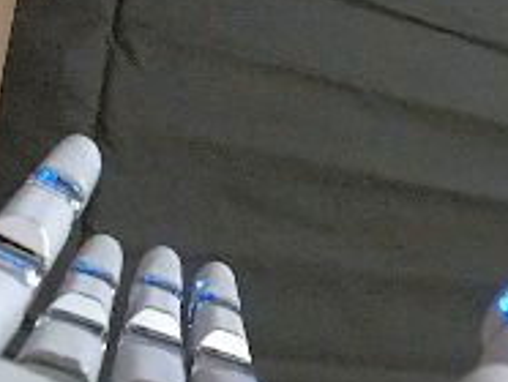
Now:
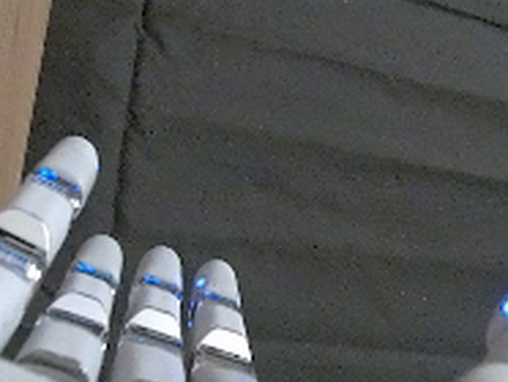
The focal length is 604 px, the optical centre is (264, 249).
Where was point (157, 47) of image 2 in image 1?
[128, 60]
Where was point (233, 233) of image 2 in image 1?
[208, 248]
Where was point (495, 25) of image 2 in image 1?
[473, 40]
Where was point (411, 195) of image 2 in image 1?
[387, 210]
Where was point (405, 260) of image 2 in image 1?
[381, 276]
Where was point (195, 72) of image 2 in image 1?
[167, 84]
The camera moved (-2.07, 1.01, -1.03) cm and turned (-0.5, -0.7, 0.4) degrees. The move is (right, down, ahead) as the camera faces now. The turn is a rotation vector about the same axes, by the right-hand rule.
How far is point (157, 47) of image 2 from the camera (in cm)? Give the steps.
Match in image 1: (128, 60)
Lens distortion: small, but non-square pixels can throw off triangulation
Depth ~ 60.6 cm
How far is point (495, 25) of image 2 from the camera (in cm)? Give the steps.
Match in image 1: (473, 40)
Lens distortion: small, but non-square pixels can throw off triangulation
Depth ~ 71.7 cm
